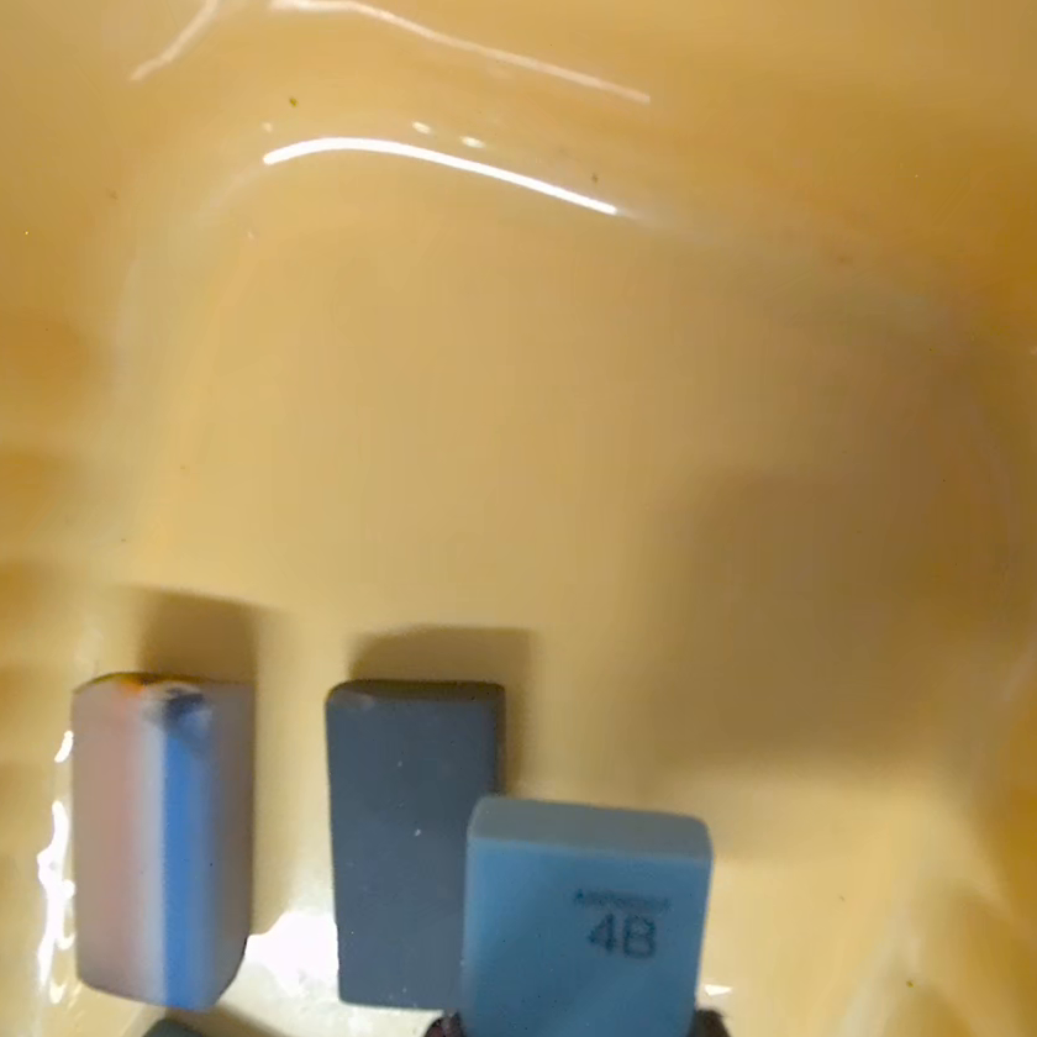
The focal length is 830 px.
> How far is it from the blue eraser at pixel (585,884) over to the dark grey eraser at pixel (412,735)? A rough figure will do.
2 inches.
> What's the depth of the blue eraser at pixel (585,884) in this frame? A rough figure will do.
3 inches.
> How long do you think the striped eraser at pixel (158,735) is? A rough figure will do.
2 inches.
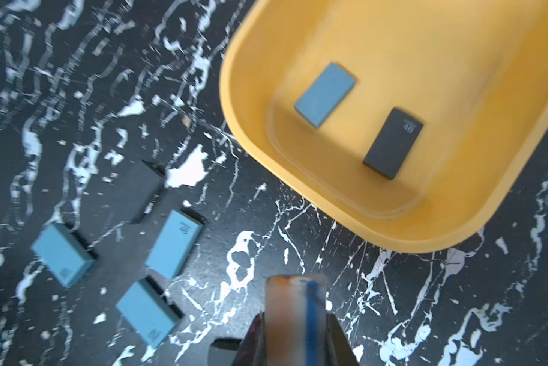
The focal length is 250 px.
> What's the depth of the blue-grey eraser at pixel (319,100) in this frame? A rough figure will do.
8 inches.
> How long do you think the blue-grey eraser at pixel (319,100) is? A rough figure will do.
2 inches.
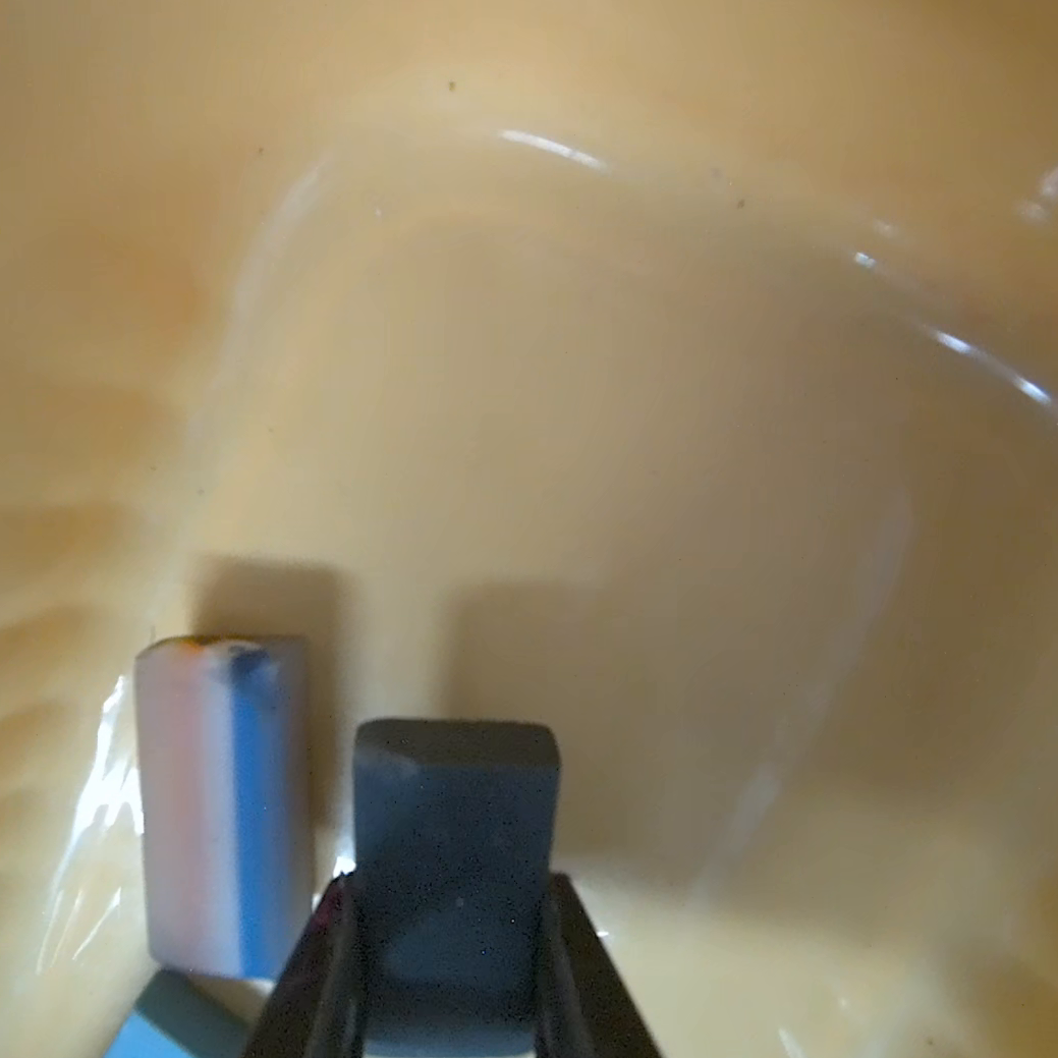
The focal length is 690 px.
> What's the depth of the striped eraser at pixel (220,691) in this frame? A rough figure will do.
4 inches.
